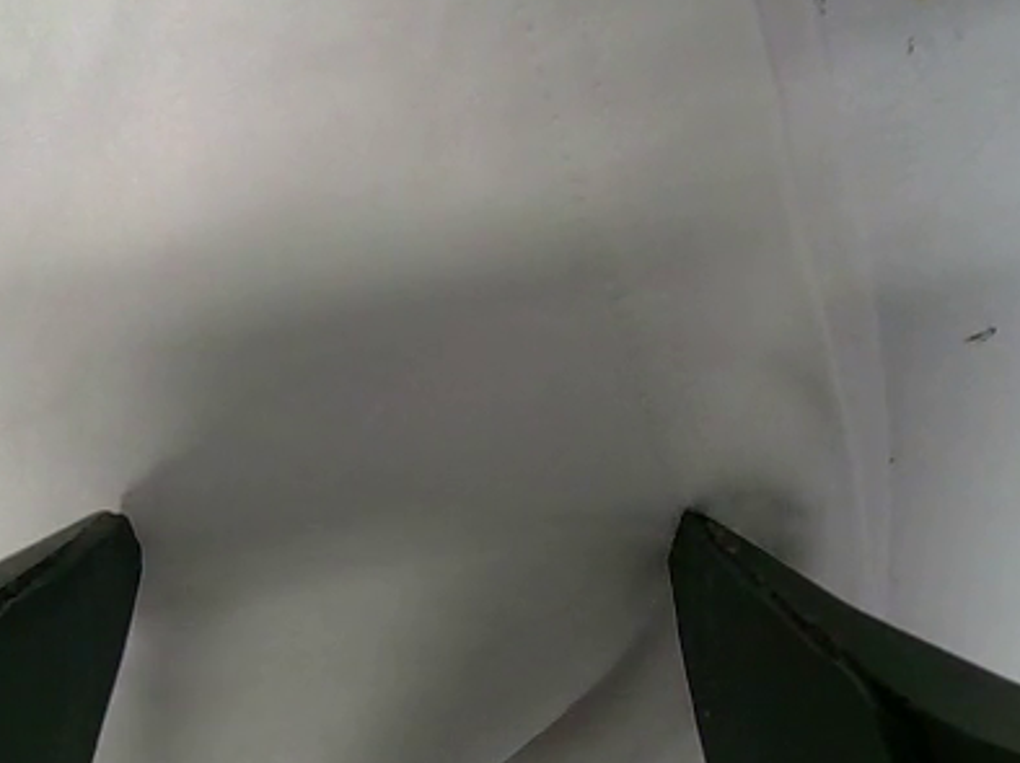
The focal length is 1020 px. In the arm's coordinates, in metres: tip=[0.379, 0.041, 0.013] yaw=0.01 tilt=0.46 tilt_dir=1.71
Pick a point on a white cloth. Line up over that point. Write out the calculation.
White cloth: pixel (280, 169)
Going straight down, the gripper lands at: (405, 533)
Error right in the picture ≈ -0.015 m
Error up in the picture ≈ 0.053 m
Picture right, in the arm's axes = (cos(yaw), sin(yaw)) = (cos(0.01), sin(0.01)) = (1.000, 0.010)
Picture up, in the arm's axes = (-sin(yaw), cos(yaw)) = (-0.010, 1.000)
Move = error right × picture right + error up × picture up = -0.015 × (1.000, 0.010) + 0.053 × (-0.010, 1.000) = (-0.016, 0.053) m
Goal = tip + move = (0.379, 0.041) + (-0.016, 0.053) = (0.363, 0.094) m
Distance to move = √((-0.016)² + 0.053²) = 0.055 m
Lined up before the move (within 0.02 m)? 0.055 ≥ 0.02, so no
